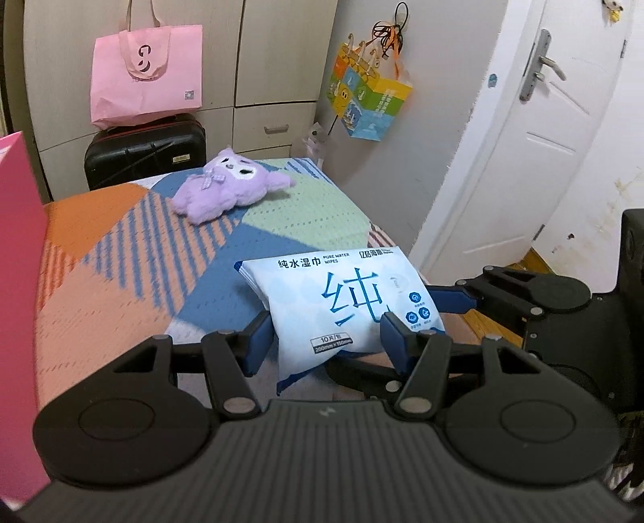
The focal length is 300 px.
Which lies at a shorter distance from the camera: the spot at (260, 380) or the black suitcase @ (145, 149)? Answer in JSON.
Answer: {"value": "spot at (260, 380)"}
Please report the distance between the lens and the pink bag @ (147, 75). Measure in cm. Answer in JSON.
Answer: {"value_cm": 57.6}
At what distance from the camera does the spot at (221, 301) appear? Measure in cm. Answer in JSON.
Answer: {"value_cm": 21.1}
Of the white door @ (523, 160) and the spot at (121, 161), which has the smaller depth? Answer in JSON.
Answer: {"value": "spot at (121, 161)"}
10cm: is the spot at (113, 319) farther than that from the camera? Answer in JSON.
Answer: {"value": true}
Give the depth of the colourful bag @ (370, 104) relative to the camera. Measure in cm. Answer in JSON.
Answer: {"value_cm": 69.8}
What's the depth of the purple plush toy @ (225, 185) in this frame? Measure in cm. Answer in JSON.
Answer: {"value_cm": 26.9}
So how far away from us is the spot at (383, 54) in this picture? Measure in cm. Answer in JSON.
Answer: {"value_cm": 68.7}
